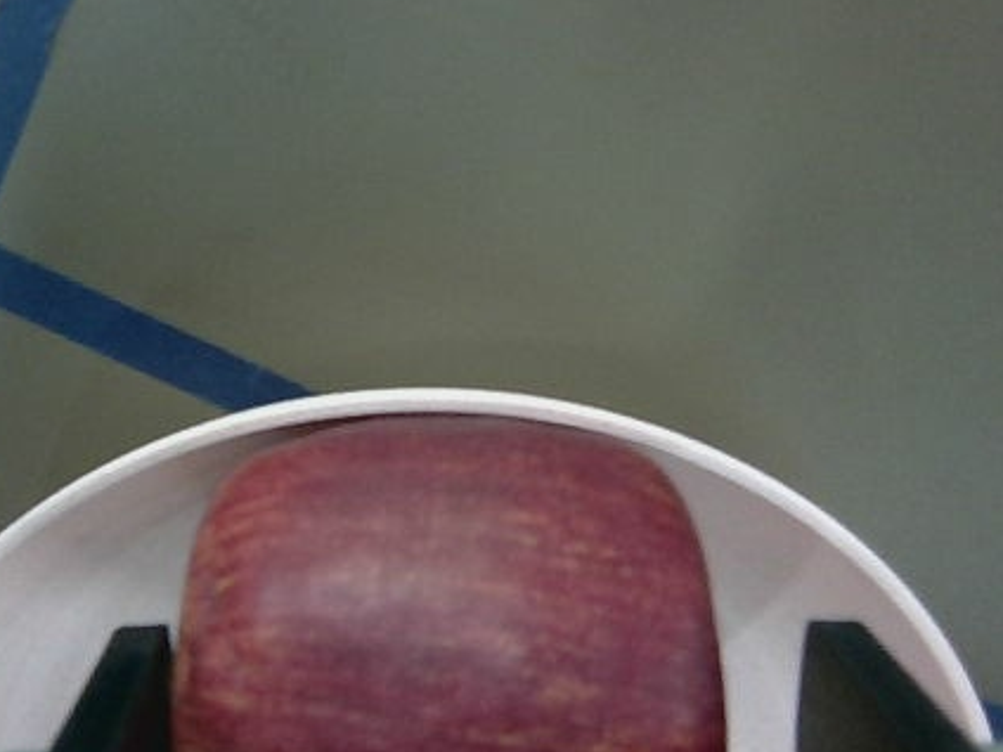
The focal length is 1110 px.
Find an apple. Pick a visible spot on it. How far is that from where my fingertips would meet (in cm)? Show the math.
Where the fingertips would meet: pixel (484, 661), depth: about 15.9 cm
Apple: pixel (445, 703), depth: about 12.1 cm
Ahead = object depth - fingertip depth = 12.1 - 15.9 = -3.8 cm
Right of the fingertips: about -0.7 cm
Down from the fingertips: about -0.5 cm
Straight-line distance = sqrt(ahead^2 + right^2 + down^2) = sqrt((-3.8)^2 + (-0.7)^2 + (-0.5)^2) = 3.9 cm
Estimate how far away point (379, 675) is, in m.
0.12
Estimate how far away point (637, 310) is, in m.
0.18
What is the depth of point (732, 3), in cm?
16.3
